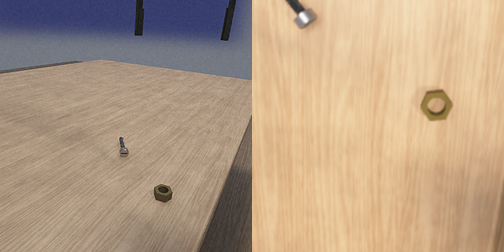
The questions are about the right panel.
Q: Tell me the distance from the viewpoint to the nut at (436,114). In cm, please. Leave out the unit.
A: 35.7
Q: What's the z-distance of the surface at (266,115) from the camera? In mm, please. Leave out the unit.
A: 384
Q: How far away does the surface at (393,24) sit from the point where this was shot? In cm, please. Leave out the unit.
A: 34.7
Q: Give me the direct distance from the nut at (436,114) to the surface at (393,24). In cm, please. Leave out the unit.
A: 8.8
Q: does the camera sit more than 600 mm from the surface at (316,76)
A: No
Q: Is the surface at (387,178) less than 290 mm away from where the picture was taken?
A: No
